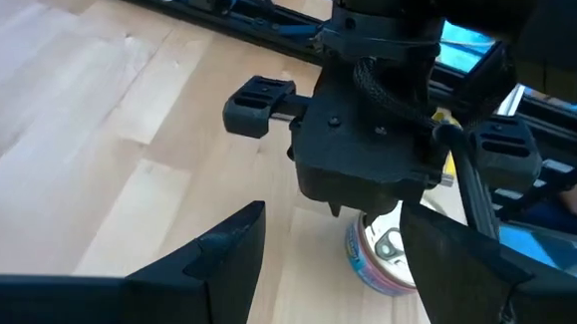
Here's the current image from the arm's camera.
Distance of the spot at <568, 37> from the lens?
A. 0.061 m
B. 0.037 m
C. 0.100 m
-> C
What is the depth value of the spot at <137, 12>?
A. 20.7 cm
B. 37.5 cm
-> B
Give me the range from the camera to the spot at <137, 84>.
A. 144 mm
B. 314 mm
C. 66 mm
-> B
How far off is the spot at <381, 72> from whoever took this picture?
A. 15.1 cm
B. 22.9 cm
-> A
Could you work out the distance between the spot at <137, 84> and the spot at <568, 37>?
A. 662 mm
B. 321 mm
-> B
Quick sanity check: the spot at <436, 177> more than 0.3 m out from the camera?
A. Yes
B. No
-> B
